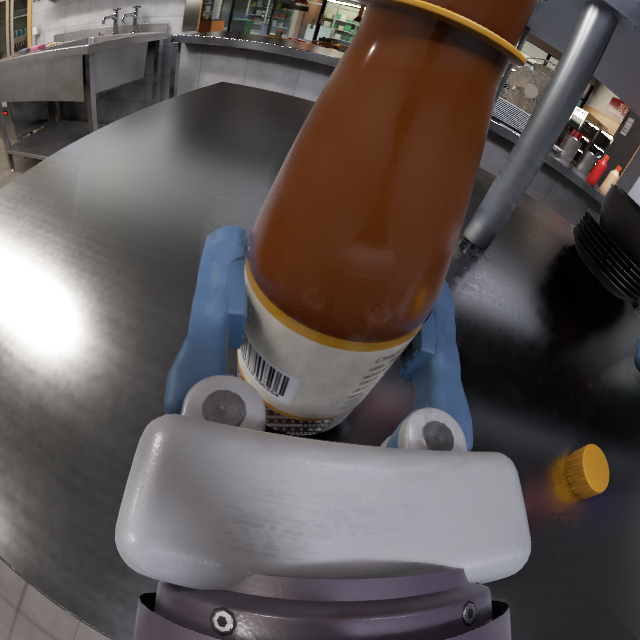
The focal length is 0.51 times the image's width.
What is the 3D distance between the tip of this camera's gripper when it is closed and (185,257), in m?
0.124

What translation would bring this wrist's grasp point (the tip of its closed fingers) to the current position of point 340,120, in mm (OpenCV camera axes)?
(0, -20, -68)

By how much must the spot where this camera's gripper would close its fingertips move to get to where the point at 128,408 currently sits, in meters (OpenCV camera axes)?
(-0.095, 0.060, 0.011)

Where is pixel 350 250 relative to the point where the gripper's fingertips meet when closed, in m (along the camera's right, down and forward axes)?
(0.002, 0.004, -0.056)

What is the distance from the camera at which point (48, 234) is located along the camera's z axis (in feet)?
0.597

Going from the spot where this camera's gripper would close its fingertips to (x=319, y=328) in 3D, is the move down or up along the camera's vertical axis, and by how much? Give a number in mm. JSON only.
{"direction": "down", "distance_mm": 20}

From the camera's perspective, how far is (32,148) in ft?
4.617

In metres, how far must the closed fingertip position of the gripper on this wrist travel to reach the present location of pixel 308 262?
0.052

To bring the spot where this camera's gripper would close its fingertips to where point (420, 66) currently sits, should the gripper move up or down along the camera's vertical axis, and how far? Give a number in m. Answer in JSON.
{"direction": "up", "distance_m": 0.026}

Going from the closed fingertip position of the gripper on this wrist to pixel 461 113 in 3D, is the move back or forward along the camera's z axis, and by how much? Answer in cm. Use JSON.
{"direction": "back", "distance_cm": 7.4}

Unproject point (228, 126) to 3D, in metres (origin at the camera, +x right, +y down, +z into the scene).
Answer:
(-0.116, -0.246, 0.355)

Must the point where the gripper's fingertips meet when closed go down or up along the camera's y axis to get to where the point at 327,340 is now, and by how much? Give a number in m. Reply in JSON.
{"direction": "down", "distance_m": 0.023}

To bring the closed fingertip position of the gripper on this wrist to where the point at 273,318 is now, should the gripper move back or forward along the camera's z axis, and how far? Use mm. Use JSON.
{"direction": "back", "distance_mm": 37}

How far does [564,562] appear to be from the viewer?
0.403ft

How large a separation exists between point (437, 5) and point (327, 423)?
0.449ft

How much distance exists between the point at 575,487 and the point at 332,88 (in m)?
0.256

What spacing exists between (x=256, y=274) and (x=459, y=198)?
5.3 cm

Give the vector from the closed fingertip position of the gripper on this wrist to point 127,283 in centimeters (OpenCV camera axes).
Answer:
(-12.2, -0.5, 5.4)

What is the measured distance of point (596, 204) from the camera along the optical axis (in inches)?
52.51

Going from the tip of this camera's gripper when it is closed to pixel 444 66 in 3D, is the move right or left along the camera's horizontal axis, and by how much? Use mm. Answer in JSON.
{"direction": "right", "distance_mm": 17}
